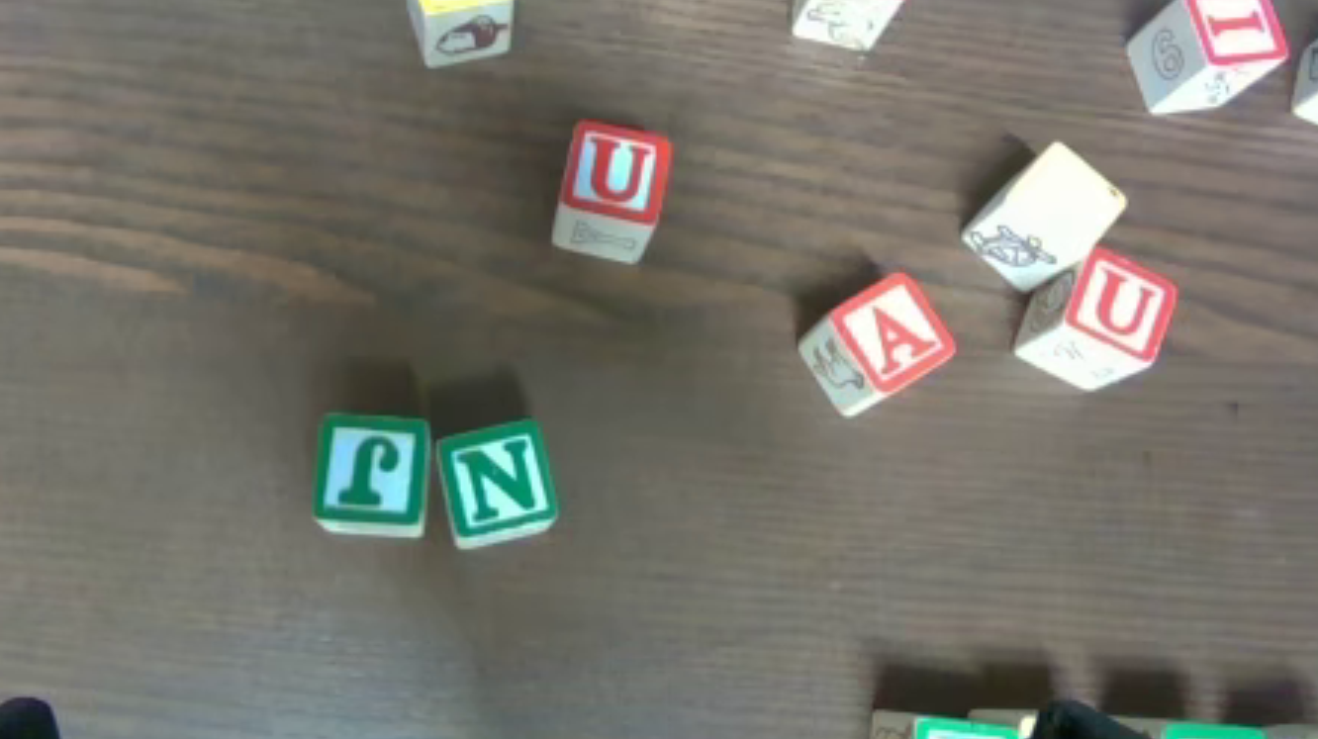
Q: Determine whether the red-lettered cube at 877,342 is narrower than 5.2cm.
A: Yes
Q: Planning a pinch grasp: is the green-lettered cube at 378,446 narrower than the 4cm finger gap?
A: Yes
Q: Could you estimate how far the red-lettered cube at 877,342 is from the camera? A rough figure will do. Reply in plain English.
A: Somewhere near 29cm.
